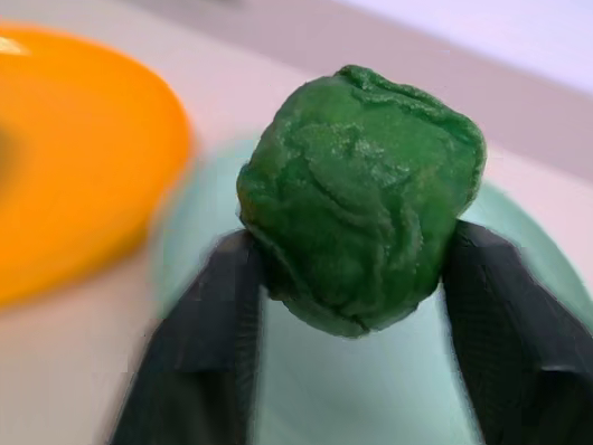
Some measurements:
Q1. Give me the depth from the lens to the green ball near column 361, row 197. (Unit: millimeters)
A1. 78

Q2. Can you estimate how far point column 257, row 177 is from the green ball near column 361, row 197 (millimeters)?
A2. 21

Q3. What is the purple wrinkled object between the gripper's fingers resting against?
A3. The wrinkled object is green, not purple.

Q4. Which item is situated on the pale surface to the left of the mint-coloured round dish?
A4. An orange round dish.

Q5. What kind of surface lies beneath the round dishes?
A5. A plain, pale surface.

